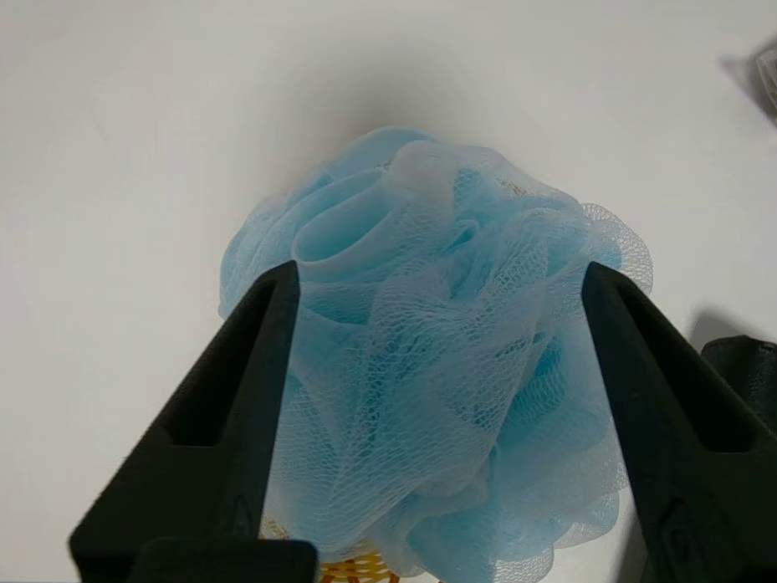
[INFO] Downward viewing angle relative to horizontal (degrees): 79
